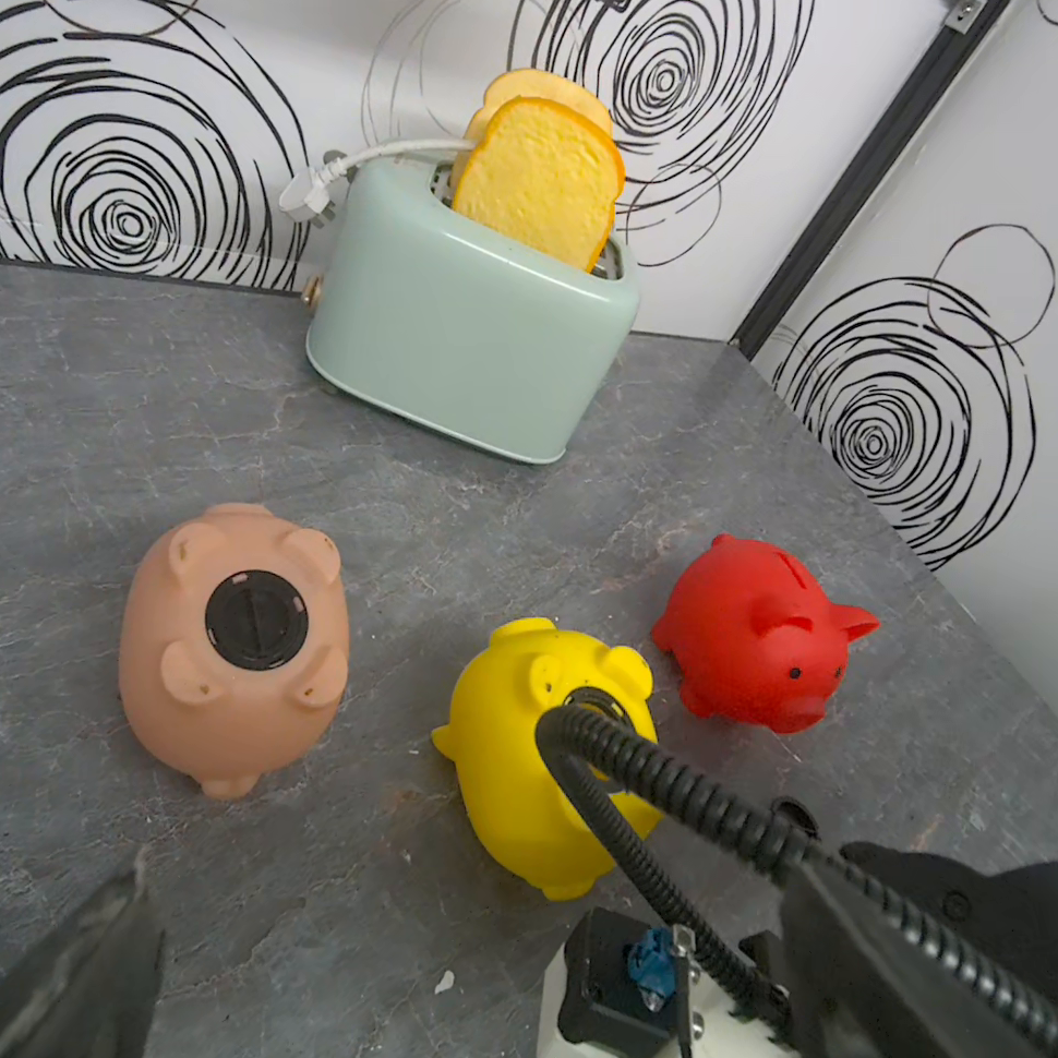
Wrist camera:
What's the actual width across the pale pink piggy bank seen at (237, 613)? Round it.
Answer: about 10 cm
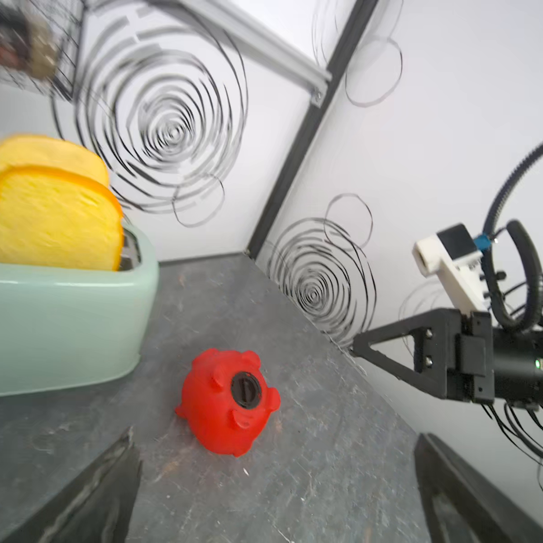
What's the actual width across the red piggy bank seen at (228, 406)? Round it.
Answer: about 11 cm
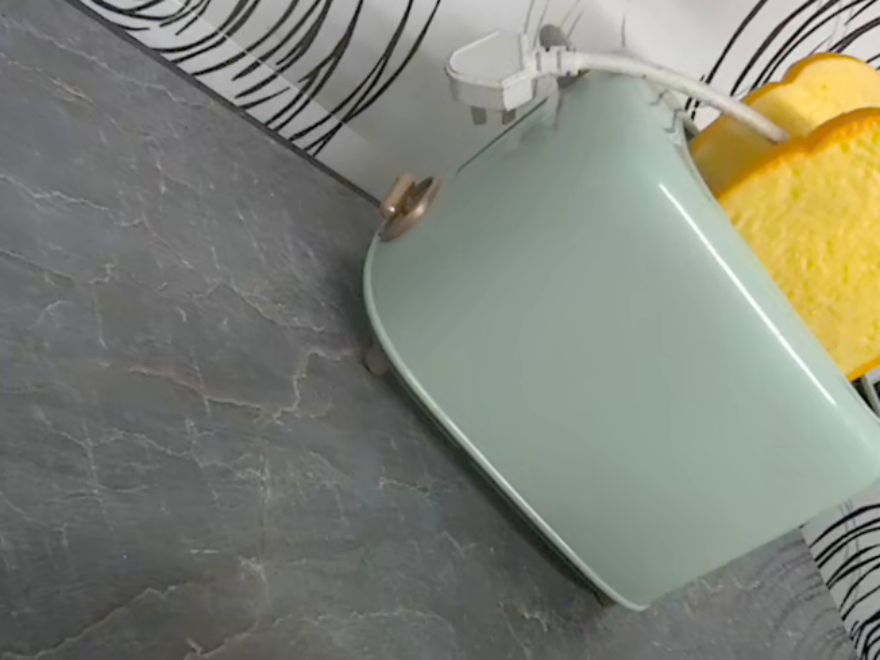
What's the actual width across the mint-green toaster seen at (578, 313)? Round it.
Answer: about 15 cm
